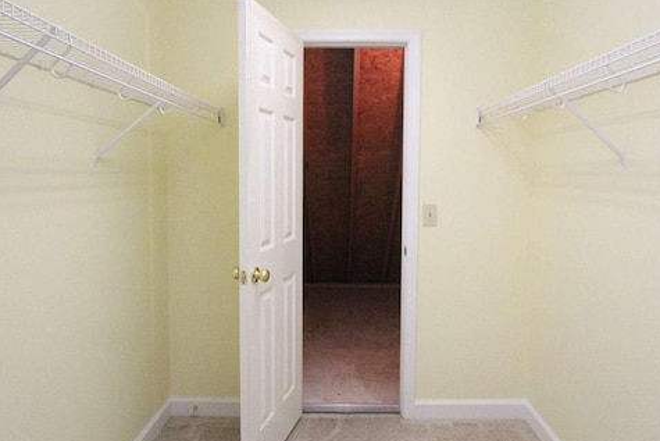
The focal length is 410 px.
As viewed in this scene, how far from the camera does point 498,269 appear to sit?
2225 millimetres

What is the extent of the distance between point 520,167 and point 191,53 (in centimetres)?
186

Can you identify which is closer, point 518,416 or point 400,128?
point 518,416

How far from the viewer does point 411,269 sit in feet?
7.27

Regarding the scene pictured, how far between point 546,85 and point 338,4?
1207 mm

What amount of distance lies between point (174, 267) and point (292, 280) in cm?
66

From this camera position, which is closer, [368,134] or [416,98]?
[416,98]

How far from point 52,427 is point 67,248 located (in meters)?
0.59

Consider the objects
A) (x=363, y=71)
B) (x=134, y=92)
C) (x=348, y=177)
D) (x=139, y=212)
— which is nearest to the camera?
(x=134, y=92)

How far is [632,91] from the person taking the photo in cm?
139

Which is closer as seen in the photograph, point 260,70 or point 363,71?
point 260,70

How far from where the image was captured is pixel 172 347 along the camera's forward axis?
230cm

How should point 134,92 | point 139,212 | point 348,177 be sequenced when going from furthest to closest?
point 348,177, point 139,212, point 134,92

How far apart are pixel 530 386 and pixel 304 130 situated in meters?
2.59

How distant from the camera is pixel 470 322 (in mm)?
2247

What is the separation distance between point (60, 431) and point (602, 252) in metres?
2.08

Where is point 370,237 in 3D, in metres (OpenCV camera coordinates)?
(0.46, 0.18, 4.57)

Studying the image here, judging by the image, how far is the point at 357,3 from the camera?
2.10 metres

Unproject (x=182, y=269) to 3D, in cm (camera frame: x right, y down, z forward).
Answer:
(-79, 26, 225)

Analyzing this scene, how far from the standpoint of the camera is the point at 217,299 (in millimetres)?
2270

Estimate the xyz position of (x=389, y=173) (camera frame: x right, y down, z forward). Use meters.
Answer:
(0.58, -0.46, 3.93)

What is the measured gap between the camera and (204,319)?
2.28m

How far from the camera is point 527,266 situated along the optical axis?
2.20 m
